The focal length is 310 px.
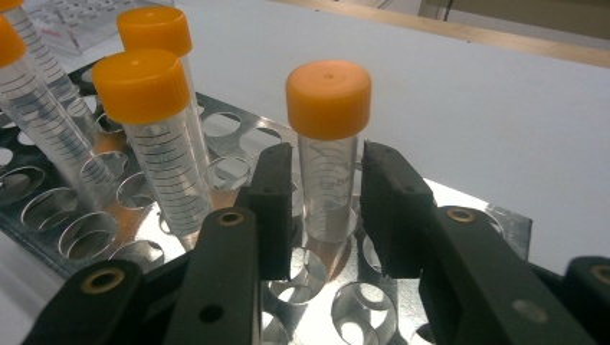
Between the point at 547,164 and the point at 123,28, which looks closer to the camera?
the point at 123,28

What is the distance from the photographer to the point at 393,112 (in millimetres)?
275

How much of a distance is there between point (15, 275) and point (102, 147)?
0.358 ft

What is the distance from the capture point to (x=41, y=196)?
0.120m

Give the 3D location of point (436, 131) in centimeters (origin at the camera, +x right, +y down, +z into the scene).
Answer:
(10.9, -3.4, 25.8)

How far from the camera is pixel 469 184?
219 millimetres

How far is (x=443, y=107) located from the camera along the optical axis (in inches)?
11.03

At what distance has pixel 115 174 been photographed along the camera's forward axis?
128 mm

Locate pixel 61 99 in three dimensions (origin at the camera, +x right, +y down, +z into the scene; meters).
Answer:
(-0.126, -0.038, 0.161)

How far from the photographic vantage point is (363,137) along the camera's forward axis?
0.831 ft

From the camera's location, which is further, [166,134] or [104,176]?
[104,176]

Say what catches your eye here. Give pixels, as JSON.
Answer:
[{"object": "orange-capped tube", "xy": [328, 144]}]

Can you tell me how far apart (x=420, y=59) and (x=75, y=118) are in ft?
1.042

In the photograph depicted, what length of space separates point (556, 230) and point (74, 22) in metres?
0.466

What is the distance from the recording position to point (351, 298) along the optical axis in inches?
3.64

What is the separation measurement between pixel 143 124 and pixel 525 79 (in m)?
0.360

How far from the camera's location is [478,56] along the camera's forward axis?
0.343 metres

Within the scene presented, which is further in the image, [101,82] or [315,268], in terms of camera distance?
[315,268]
